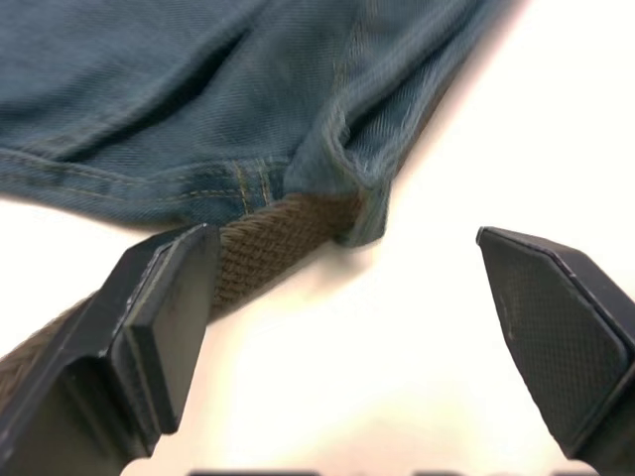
**Question:** which one is more distant the spot at (145, 386) or the spot at (94, 214)
Tell me briefly.
**Answer:** The spot at (94, 214) is further.

**Question:** Now find how far the spot at (145, 386) is from the spot at (94, 214). Measure in centimetres. Tell me briefly.
**Answer:** It's about 9.2 centimetres.

**Question:** Say which is nearer to the lens: the spot at (544, 303) or the spot at (243, 74). Tell me briefly.
**Answer:** The spot at (544, 303) is nearer the lens.

**Question:** Verify: the spot at (269, 384) has smaller depth from the camera than the spot at (511, 268). Answer yes or no.
**Answer:** no

**Question:** Depth of the spot at (282, 452) from the viewer? Measure in centimetres. Tell me briefly.
**Answer:** It's 12.2 centimetres away.

**Question:** how far the spot at (544, 303) from the spot at (269, 384)
Measure in centimetres. Tell me briefly.
**Answer:** Around 8.7 centimetres, point to point.

**Question:** Give the 3D distance separating the spot at (511, 268) and the spot at (282, 452). Measure in centimetres. Tell me briefly.
**Answer:** They're about 8.9 centimetres apart.

